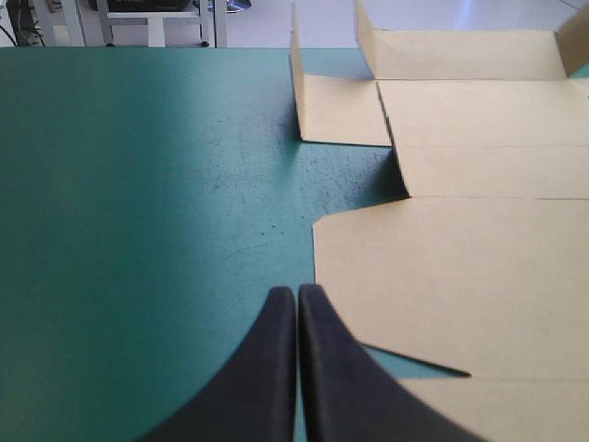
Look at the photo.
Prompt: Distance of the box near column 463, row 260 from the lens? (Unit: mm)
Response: 393 millimetres.

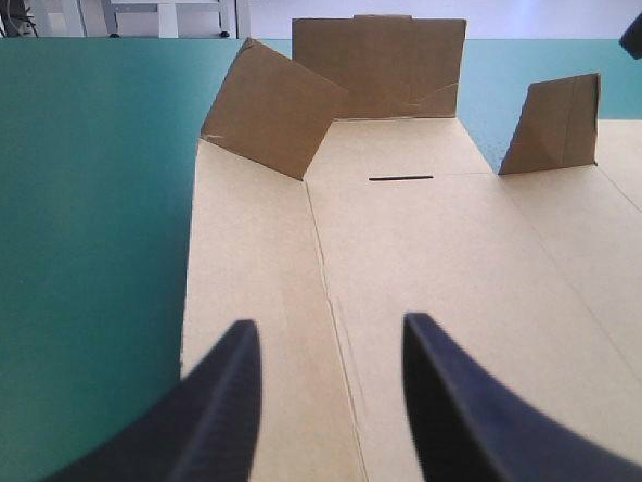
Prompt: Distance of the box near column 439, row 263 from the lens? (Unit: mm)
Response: 404 millimetres.

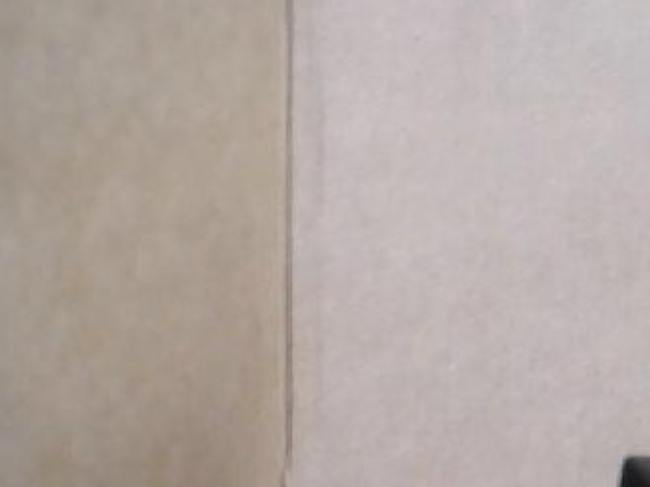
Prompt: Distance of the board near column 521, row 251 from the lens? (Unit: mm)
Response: 211 millimetres.

